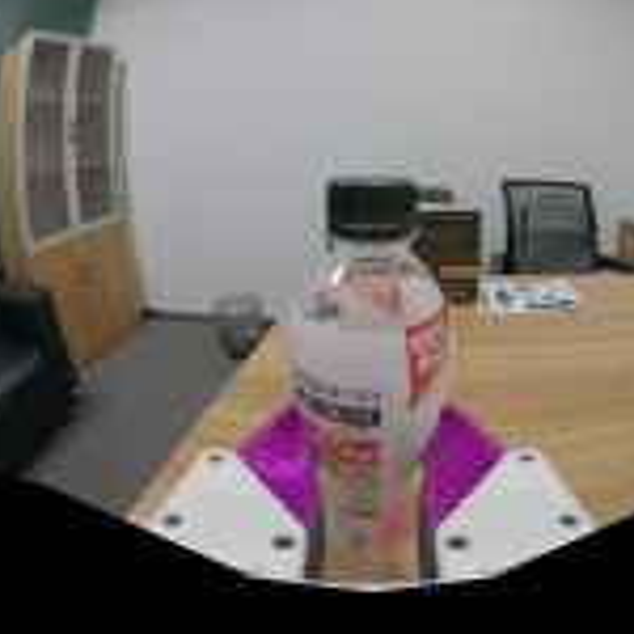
<question>Quick sanity check: the spot at pixel (378, 137) more than 0.95 m out from the camera?</question>
<answer>yes</answer>
<question>Does the spot at pixel (572, 145) sit beyond the 3 m mark from the camera?</question>
<answer>no</answer>
<question>How much extra distance from the camera does the spot at pixel (86, 73) have compared with the spot at pixel (598, 116)?</question>
<answer>0.22 m</answer>
